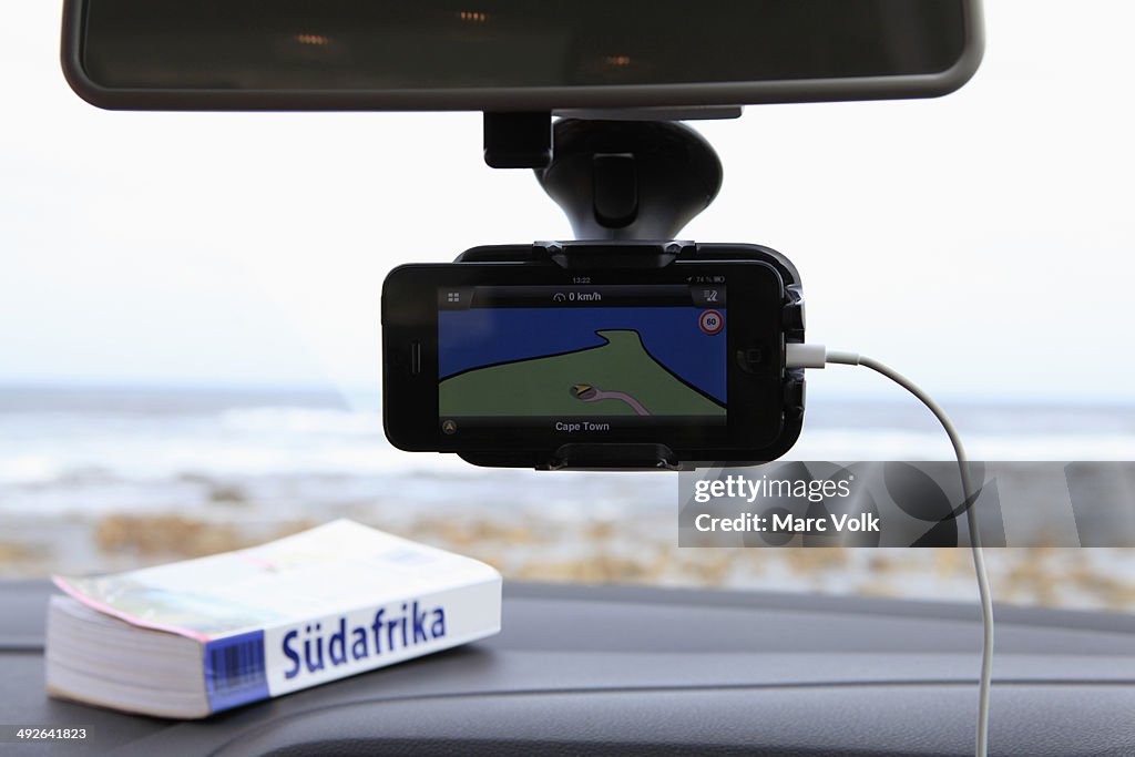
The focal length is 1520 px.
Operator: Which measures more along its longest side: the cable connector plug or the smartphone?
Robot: the smartphone
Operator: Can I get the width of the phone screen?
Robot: 4.3 centimeters
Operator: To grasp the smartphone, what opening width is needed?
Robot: 5.7 centimeters
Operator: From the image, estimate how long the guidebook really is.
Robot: 20.0 centimeters
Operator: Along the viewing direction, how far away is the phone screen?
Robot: 44.6 centimeters
